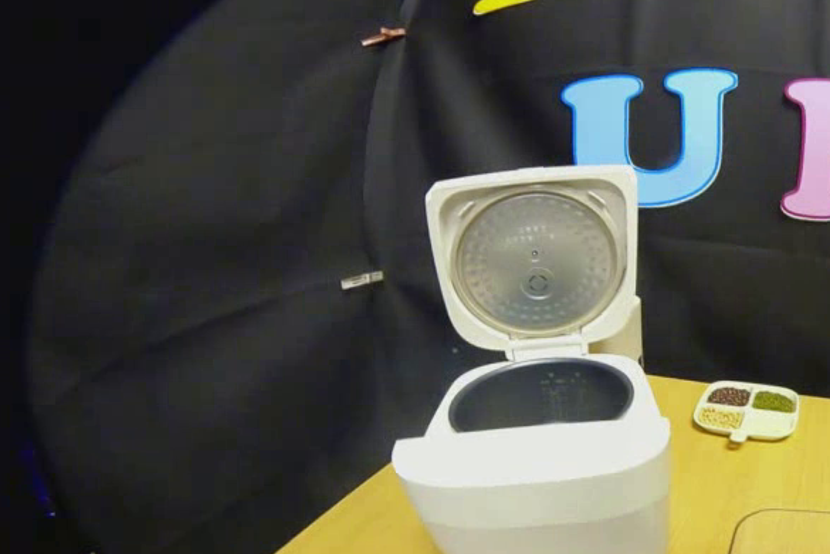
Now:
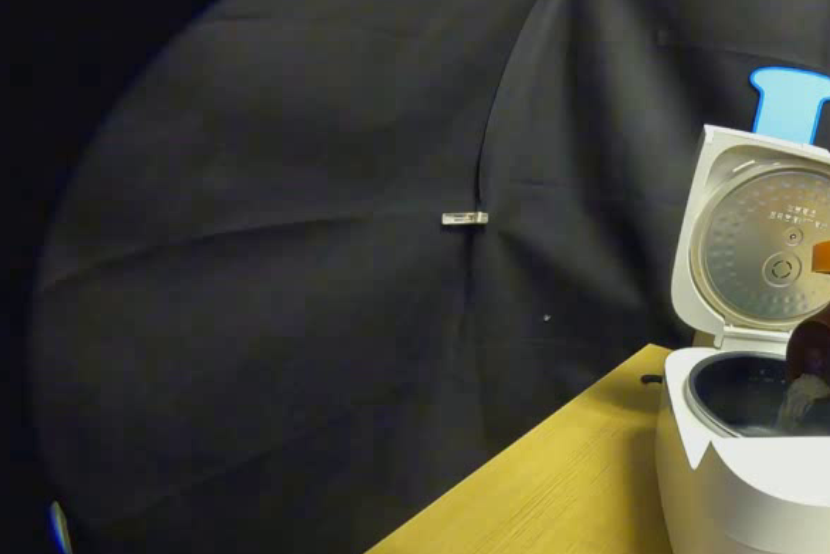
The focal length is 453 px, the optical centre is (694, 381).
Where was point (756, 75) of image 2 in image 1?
[566, 93]
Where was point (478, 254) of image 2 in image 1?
[382, 308]
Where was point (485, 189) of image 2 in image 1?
[375, 249]
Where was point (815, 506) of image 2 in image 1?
[444, 491]
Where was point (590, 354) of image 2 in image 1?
hidden
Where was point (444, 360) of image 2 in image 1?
[375, 401]
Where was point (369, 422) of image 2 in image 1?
[322, 462]
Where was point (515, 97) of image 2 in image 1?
[379, 165]
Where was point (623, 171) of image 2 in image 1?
hidden
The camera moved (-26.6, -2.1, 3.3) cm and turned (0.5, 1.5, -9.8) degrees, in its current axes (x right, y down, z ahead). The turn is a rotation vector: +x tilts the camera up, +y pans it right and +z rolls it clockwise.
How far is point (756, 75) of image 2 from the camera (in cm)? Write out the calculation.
Match in image 1: (566, 93)
Lens distortion: too large to triangulate
Estimated depth ≈ 64.7 cm
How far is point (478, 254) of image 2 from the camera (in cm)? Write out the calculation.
Match in image 1: (382, 308)
Lens distortion: too large to triangulate
Estimated depth ≈ 80.2 cm
